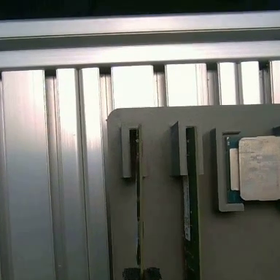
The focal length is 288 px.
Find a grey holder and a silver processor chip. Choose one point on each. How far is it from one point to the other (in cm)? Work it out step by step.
Grey holder: at (239, 248), depth ≈ 20.6 cm
Silver processor chip: at (266, 168), depth ≈ 19.3 cm
Gap in the image plane ≈ 5.9 cm
Depth gap = 20.6 - 19.3 = 1.3 cm
Distance = sqrt(gap in the image plane^2 + depth gap^2) = sqrt(5.9^2 + 1.3^2) = 6.0 cm
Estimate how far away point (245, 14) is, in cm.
21.5
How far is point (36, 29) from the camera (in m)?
0.209
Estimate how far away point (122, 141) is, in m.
0.192
